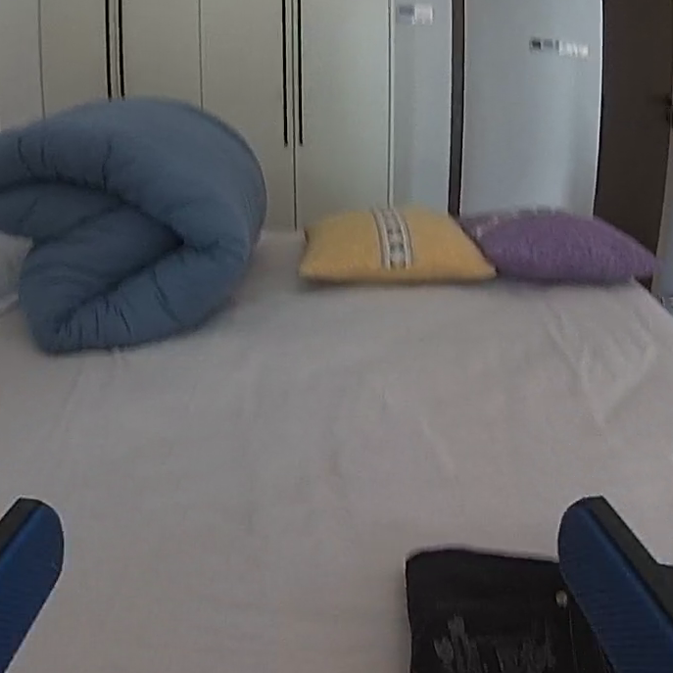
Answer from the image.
Input: How much does the yellow pillow at (382, 245) measure along its longest side?
A. 0.1 m B. 0.2 m C. 0.4 m
Output: C.
Input: Q: distance between the blue duvet at (137, 196) and the purple pillow at (545, 245)?
A. 1.2 m B. 0.9 m
Output: B.
Input: What's the distance to the yellow pillow at (382, 245) from the camera position?
A. 0.9 m B. 1.3 m
Output: B.
